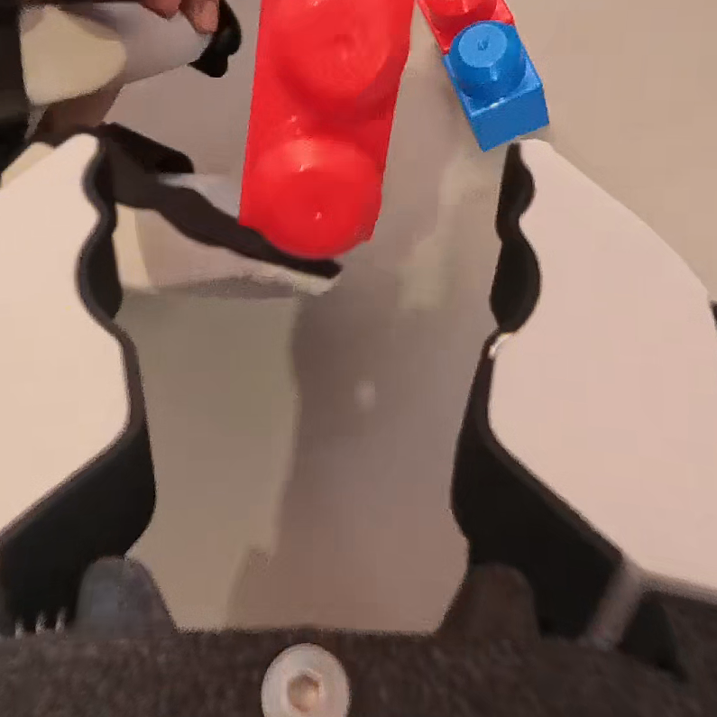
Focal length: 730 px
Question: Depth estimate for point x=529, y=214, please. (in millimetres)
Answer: I'd say 104 millimetres.

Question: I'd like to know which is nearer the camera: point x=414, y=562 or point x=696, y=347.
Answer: It's point x=696, y=347.

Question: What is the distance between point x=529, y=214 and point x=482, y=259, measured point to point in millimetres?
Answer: Approximately 207 millimetres.

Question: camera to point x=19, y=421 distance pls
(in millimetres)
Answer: 74 millimetres from the camera.

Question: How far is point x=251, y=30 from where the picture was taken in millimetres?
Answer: Roughly 353 millimetres.

